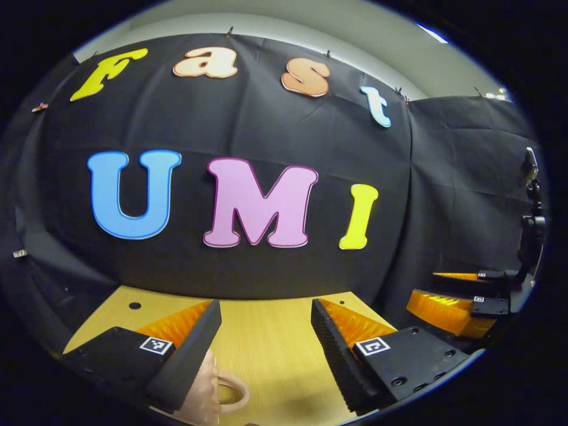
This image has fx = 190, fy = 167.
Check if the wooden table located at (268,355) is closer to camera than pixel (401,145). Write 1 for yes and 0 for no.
1

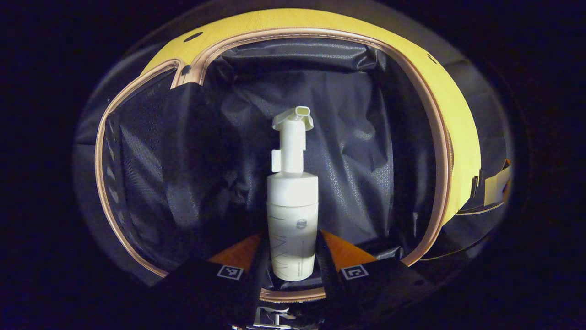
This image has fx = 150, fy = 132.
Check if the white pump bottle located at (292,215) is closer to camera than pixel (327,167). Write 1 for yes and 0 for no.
1

